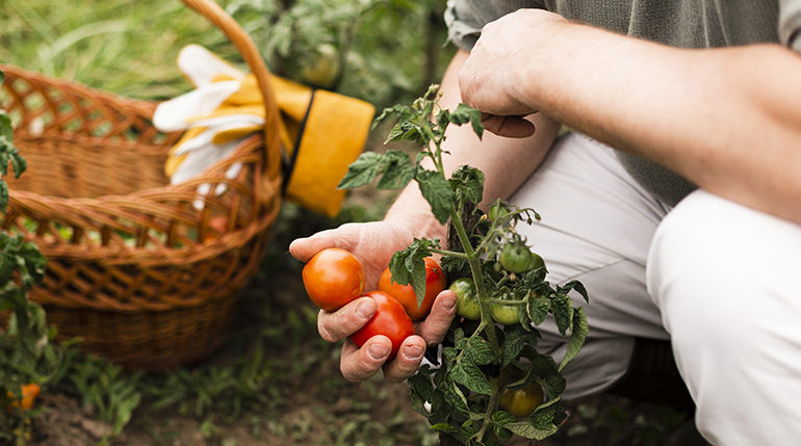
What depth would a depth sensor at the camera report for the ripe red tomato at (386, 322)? The ripe red tomato at (386, 322) has a depth from the camera of 1.072 m.
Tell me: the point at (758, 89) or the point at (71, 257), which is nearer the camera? In the depth comparison of the point at (758, 89) and the point at (71, 257), the closer one is the point at (758, 89).
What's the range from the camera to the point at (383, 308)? The image puts the point at (383, 308) at a depth of 1.080 m.
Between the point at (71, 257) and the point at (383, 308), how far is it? From the point at (383, 308) to the point at (71, 257) it is 0.547 m.
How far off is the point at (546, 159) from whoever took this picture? In camera coordinates, the point at (546, 159) has a depth of 1.361 m.
